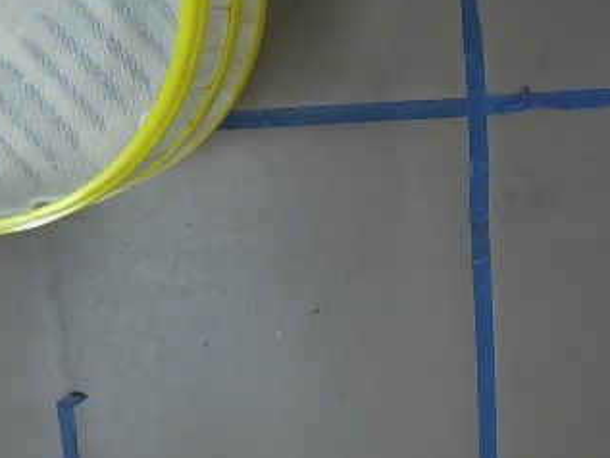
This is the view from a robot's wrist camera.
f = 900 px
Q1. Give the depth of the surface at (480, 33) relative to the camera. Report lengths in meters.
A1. around 0.46 meters

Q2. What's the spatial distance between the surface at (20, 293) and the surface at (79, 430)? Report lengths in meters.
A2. around 0.09 meters

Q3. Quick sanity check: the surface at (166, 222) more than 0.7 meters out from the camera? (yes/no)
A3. no

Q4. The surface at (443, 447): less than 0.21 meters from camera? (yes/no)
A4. no

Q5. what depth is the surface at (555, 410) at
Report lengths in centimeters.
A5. around 49 centimeters

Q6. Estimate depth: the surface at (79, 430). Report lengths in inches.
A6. around 21 inches

